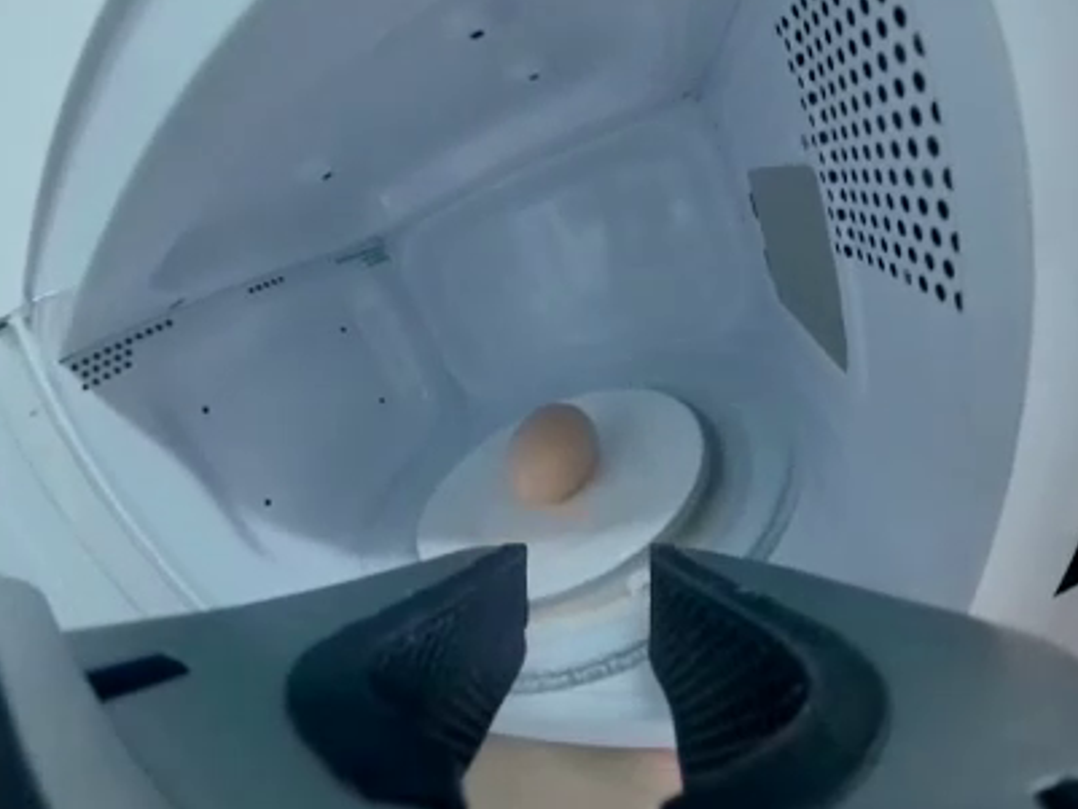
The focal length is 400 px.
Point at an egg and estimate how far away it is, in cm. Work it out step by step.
Location: (549, 463)
Edge pixels: (553, 404), (553, 506)
Size in the image = 506 − 404 = 102 px
Real size ≈ 4.6 cm
Distance from the camera = focal length × real size / size in the image = 400 × 4.6 / 102 = 18.0 cm
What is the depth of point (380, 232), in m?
0.28
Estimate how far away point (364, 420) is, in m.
0.27
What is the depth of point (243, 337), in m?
0.20
